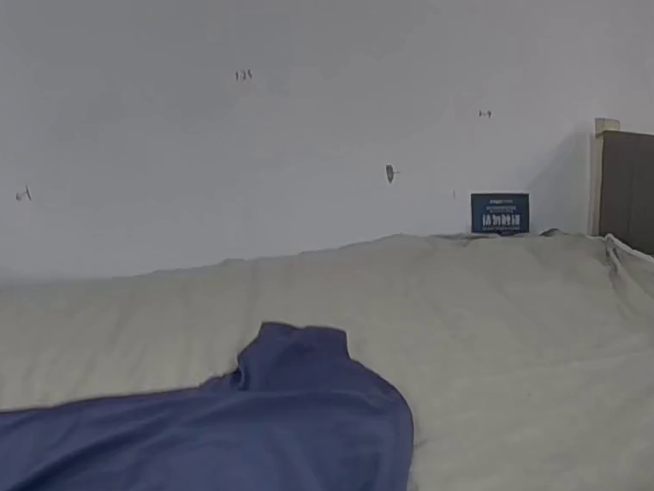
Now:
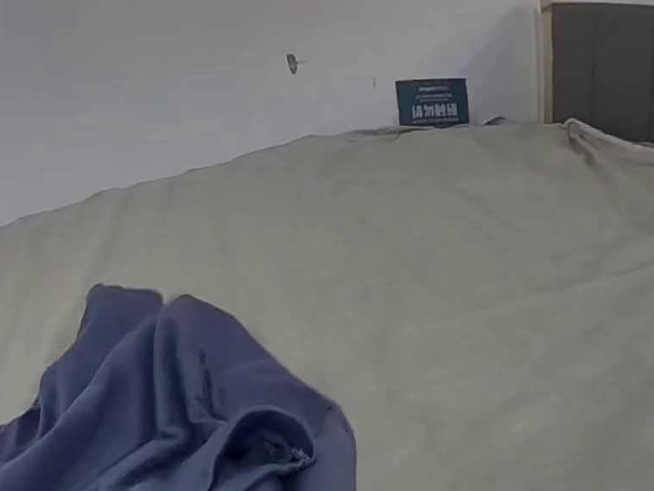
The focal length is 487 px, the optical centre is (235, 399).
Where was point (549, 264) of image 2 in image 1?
[558, 348]
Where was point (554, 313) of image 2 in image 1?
[553, 378]
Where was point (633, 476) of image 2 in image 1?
[583, 465]
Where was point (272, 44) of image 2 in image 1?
[374, 155]
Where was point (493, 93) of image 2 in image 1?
[552, 206]
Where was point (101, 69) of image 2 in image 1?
[236, 159]
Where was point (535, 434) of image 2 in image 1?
[526, 439]
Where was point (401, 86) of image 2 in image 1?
[475, 198]
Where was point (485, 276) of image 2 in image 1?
[513, 353]
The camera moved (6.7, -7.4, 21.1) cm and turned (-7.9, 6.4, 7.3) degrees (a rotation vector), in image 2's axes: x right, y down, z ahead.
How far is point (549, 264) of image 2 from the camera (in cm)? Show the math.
Same point in image 1: (558, 348)
Lens distortion: too large to triangulate
Estimated depth ≈ 36.9 cm
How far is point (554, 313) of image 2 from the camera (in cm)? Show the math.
Same point in image 1: (553, 378)
Lens distortion: too large to triangulate
Estimated depth ≈ 31.7 cm
